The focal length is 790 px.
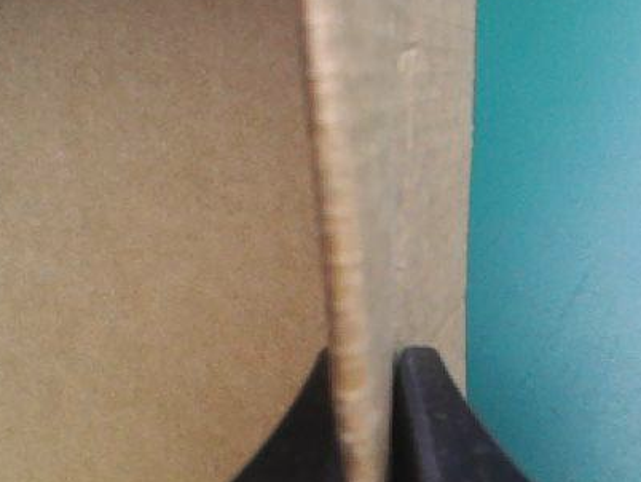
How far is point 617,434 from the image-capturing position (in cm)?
34.2

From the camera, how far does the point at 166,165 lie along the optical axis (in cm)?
18.4

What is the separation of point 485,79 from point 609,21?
73mm

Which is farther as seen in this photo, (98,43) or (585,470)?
(585,470)

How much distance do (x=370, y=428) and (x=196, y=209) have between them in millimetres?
102

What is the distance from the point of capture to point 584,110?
401 millimetres

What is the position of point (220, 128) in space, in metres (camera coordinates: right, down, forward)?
(-0.022, -0.025, 0.178)

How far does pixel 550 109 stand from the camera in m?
0.407

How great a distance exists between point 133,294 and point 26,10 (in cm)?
7.1

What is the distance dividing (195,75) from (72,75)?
31 mm

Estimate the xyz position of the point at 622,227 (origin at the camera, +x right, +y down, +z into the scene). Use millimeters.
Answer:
(146, -6, 373)

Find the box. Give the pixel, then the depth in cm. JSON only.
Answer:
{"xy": [85, 171], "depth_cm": 19.1}

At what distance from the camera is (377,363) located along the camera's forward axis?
9.4cm

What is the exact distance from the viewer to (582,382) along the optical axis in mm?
355

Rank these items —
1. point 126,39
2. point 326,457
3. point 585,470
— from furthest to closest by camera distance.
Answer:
point 585,470 > point 126,39 > point 326,457

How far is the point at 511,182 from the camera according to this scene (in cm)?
40.0

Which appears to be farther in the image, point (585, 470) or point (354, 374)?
point (585, 470)

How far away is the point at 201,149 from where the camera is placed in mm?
181
